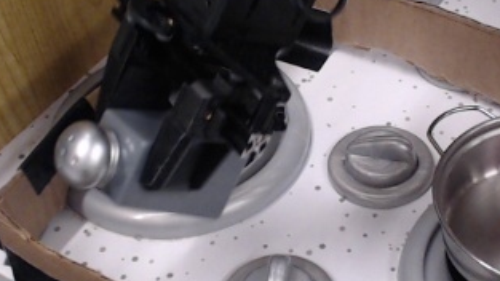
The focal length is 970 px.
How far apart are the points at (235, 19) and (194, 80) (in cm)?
2.9
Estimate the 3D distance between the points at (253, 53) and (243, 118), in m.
0.025
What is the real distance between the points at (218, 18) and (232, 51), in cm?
1.3
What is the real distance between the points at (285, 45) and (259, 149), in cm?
5.0
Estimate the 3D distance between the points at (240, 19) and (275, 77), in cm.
2.7
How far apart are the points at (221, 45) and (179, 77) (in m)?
0.030
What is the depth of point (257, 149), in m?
0.349
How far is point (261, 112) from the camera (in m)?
0.343
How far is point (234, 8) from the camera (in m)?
0.350
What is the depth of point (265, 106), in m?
0.341
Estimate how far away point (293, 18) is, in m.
0.372
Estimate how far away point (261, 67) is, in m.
0.348
